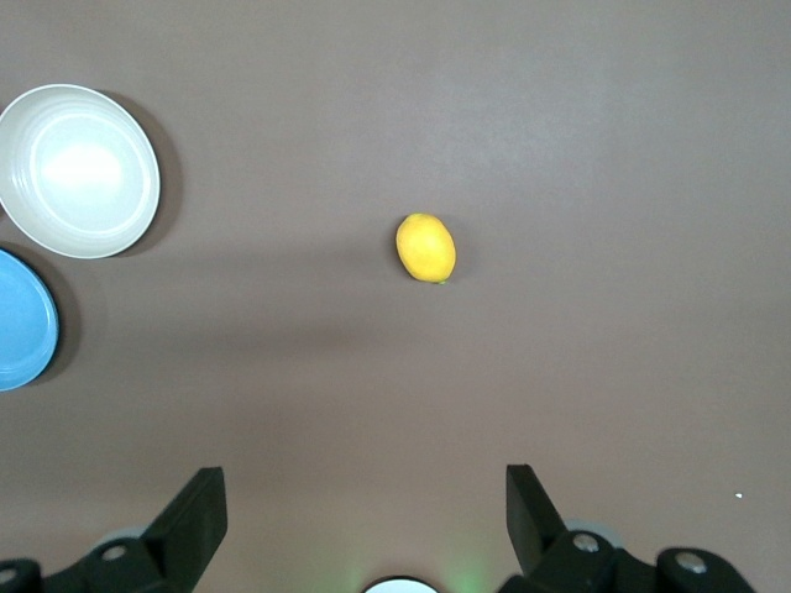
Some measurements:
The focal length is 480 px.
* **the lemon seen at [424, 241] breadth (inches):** 2.6
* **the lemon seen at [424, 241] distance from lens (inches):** 21.5
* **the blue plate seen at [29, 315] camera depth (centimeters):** 60.7
